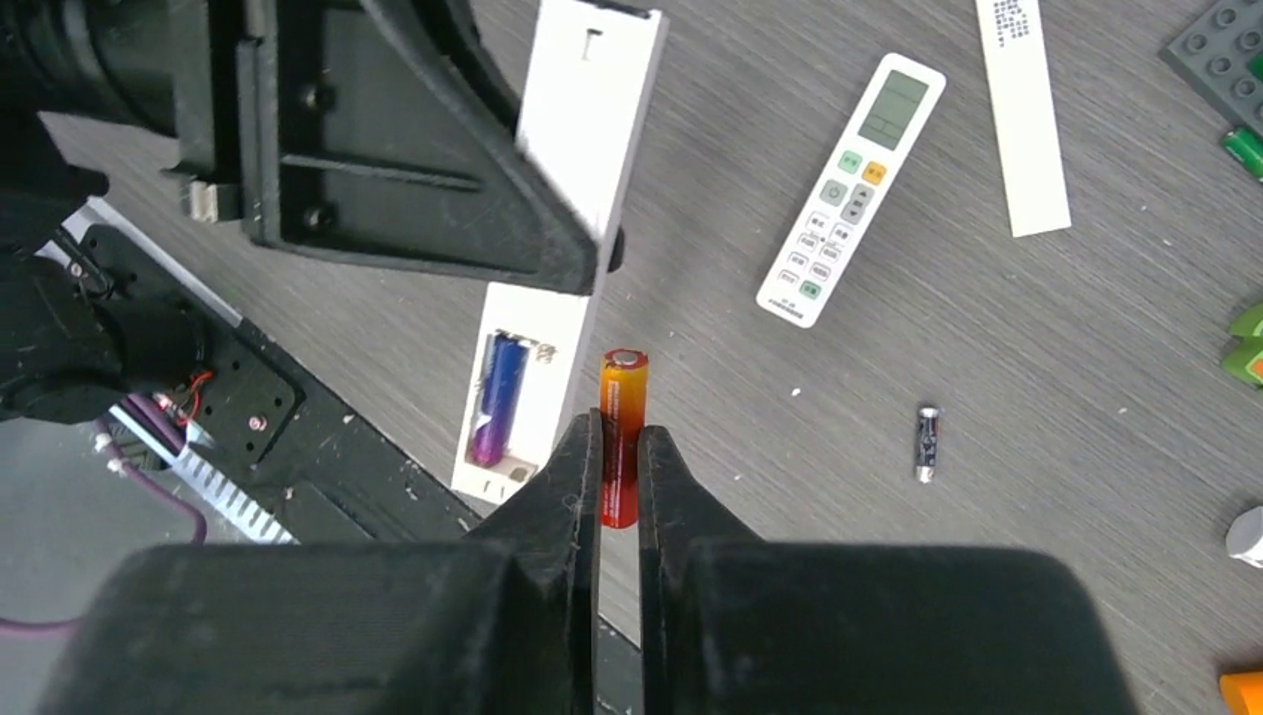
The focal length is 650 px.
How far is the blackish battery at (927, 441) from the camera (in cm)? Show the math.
True span: about 4.3 cm
Edge pixels: (926, 483), (929, 407)
Apparent span = sqrt((929 - 926)^2 + (483 - 407)^2) = 76 px
Distance = focal length * true span / apparent span = 650 * 4.3 / 76 = 36.8 cm
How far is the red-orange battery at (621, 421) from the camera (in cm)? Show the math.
True span: about 3.8 cm
Edge pixels: (617, 528), (625, 349)
Apparent span = sqrt((625 - 617)^2 + (528 - 349)^2) = 179 px
Distance = focal length * true span / apparent span = 650 * 3.8 / 179 = 13.8 cm
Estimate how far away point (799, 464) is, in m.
0.382
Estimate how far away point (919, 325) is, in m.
0.362
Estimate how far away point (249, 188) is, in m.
0.157
